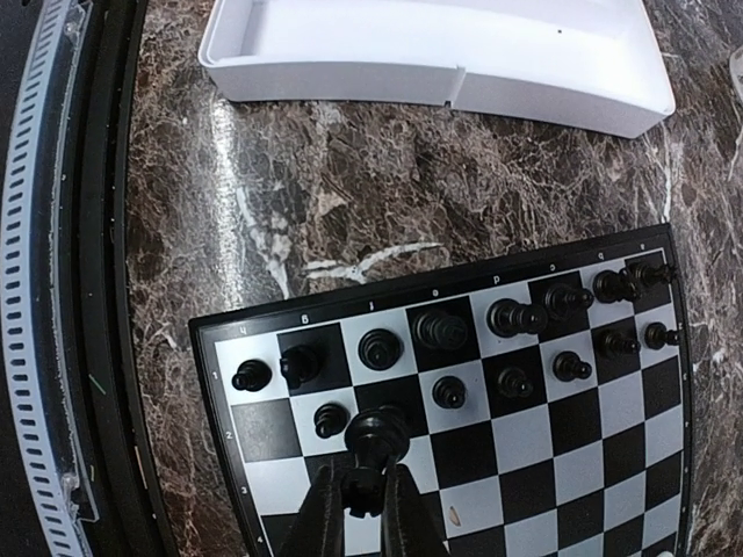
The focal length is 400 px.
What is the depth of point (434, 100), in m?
0.205
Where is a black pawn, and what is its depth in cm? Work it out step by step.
Location: (251, 377)
Endpoints: (233, 375), (271, 375)
Size in the image = 271 - 233 = 38 px
True size ≈ 1.8 cm
Depth = focal length × true size / size in the image = 400 × 1.8 / 38 = 18.9 cm
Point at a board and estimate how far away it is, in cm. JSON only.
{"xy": [574, 469], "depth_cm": 17.8}
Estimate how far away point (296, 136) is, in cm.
21.3
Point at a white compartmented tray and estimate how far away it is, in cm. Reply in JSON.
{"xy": [571, 63], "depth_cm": 21.0}
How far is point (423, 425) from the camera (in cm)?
18.2
